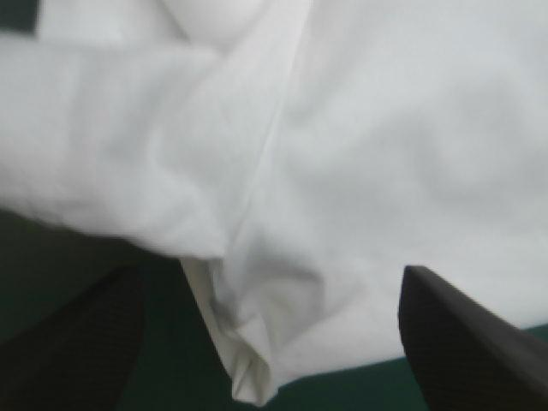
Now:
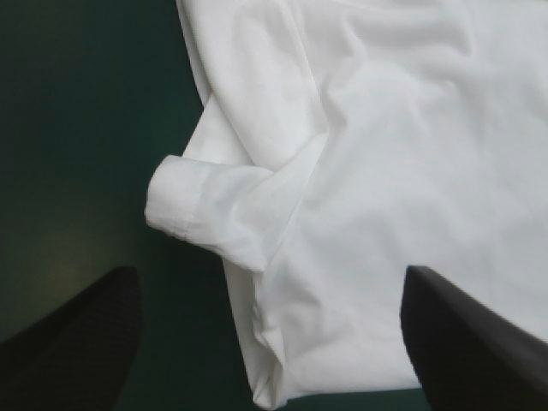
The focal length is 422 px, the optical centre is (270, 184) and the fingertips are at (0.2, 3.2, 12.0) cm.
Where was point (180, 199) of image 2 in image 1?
[23, 152]
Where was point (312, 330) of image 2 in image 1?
[307, 309]
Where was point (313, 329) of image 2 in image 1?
[309, 308]
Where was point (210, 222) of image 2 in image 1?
[100, 193]
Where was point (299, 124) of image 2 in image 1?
out of view
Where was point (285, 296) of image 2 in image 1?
[265, 273]
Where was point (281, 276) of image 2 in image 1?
[255, 254]
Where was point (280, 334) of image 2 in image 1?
[261, 322]
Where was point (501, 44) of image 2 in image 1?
out of view
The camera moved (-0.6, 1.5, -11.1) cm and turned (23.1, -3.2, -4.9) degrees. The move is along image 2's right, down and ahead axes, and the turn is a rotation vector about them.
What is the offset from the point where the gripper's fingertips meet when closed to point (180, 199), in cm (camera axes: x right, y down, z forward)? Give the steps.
Match in image 1: (23, 152)
Lens distortion: small
Corrected for the turn = (23, 152) rotated by (-23.1, 3.2, 4.9) degrees = (41, 304)
Disparity in x = 41 - 180 = -139 px
Pixels from centre = 41 - 270 = -229 px
Depth = (focal length · move right - pixels from centre · move ahead) / disparity = (422 · (-0.6) - (-229) · (-11.1)) / (-139) = (-253.2 - 2541.9) / (-139) = -2795.1 / (-139) = 20.1 cm
Right of the camera = (x - centre x) · depth / focal length = (180 - 270) · 20.1 / 422 = -4.3 cm
Down from the camera = (y - centre y) · depth / focal length = (199 - 184) · 20.1 / 422 = 0.7 cm
From the fingertips = (right, down, depth) - fingertips = (-4.3, 0.7, 20.1) - (0.2, 3.2, 12.0) = (-4.5, -2.5, 8.1) cm
Between the fingers? no
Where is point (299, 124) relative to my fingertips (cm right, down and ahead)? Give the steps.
Match in image 1: out of view, so can't triangulate
Depth ≈ 26.2 cm
Right of the camera = (x - centre x) · depth / focal length = (299 - 270) · 26.2 / 422 = 1.8 cm
Down from the camera = (y - centre y) · depth / focal length = (124 - 184) · 26.2 / 422 = -3.7 cm
From the fingertips = (right, down, depth) - fingertips = (1.8, -3.7, 26.2) - (0.2, 3.2, 12.0) = (1.6, -6.9, 14.2) cm
Between the fingers? no
